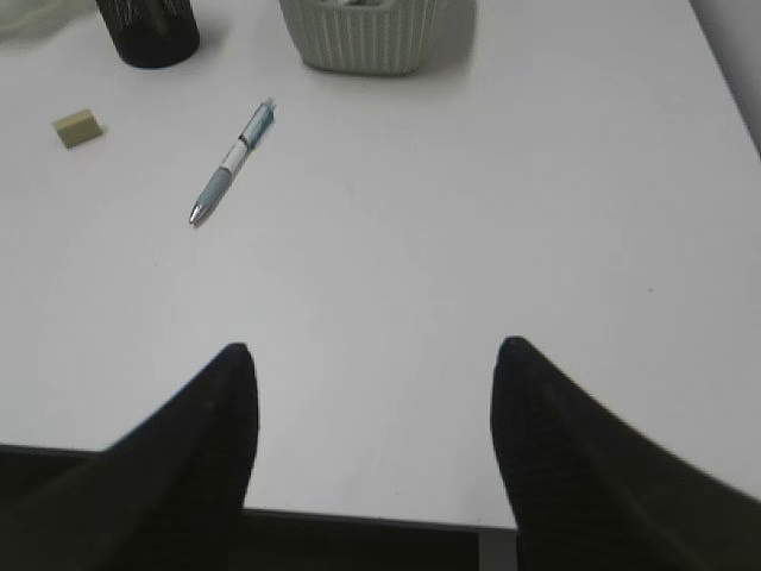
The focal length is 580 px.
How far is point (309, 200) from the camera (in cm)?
44.1
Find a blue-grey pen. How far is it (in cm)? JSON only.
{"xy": [263, 118], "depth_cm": 48.7}
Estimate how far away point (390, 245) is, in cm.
41.5
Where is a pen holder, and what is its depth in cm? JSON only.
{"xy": [347, 36], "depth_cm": 49.1}
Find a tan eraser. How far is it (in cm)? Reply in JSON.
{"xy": [77, 127], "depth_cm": 47.1}
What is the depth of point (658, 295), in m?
0.389
